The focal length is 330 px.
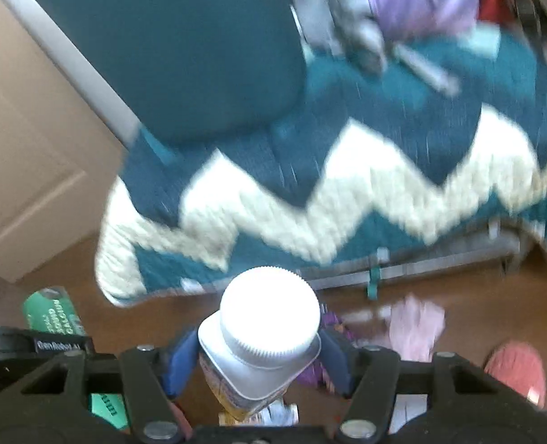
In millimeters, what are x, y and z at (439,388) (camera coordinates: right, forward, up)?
(41, 67, -39)

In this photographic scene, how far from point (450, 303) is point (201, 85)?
1.813ft

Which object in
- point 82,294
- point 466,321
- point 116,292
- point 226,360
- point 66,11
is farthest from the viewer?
point 82,294

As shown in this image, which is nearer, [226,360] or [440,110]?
[226,360]

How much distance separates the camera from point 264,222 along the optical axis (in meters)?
0.363

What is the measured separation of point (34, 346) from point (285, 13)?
1.156 feet

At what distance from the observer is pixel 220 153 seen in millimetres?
366

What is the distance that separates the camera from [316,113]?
1.166ft

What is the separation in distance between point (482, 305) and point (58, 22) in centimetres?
75.2

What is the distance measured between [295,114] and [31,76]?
644mm

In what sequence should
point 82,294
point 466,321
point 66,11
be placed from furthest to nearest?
point 82,294, point 466,321, point 66,11

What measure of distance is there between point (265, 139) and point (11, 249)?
107.1 centimetres

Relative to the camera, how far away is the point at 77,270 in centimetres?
91.8

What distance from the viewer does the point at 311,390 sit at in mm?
559

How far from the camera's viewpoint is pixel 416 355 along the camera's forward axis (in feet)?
1.525

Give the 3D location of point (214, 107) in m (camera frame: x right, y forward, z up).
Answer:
(-0.061, 0.334, 0.121)

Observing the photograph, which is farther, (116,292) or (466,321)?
(466,321)

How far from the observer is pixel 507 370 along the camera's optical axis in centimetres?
41.5

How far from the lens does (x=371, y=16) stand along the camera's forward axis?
322 mm

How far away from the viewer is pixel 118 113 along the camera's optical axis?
81.8 cm

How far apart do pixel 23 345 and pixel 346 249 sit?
0.355 metres

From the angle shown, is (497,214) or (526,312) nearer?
(497,214)

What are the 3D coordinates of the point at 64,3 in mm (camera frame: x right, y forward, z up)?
(-180, 208, 201)
